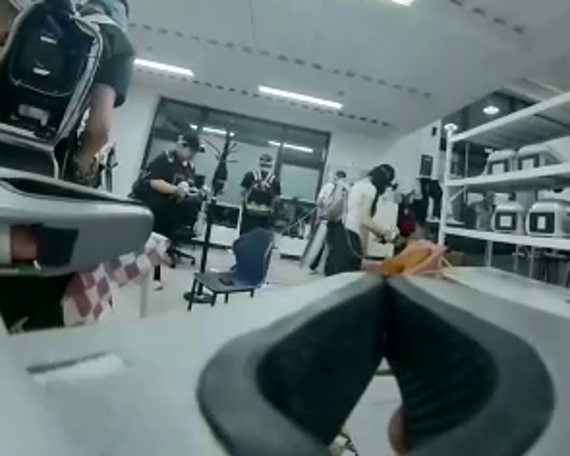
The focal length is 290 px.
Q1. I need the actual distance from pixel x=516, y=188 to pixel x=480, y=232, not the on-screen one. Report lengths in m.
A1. 0.519

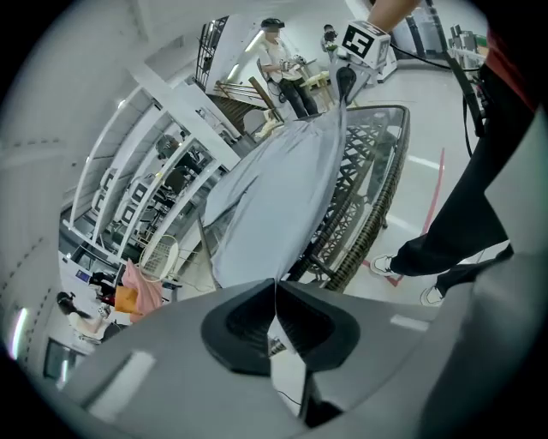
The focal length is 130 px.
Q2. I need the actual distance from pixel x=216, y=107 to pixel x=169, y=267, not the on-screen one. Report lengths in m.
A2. 4.065

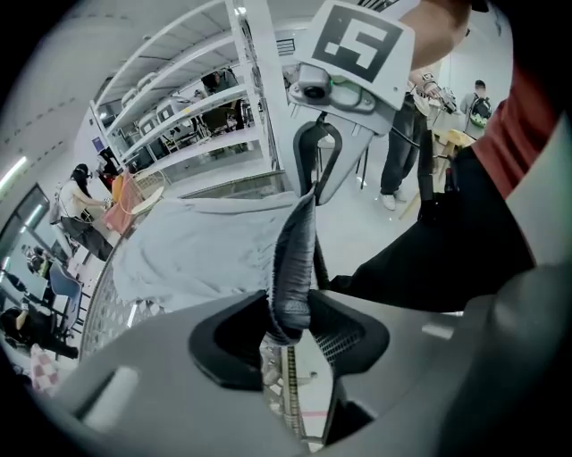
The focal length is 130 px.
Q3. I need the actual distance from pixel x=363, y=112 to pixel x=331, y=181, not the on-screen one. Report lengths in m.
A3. 0.078

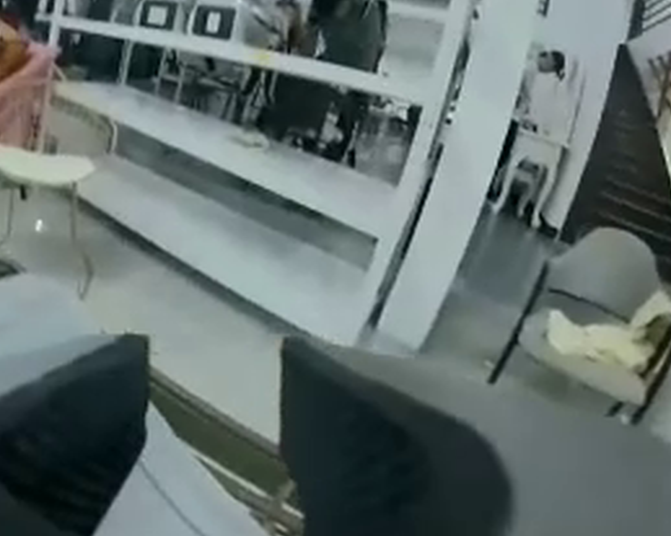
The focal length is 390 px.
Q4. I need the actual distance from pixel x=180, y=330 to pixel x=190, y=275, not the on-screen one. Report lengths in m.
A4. 0.379

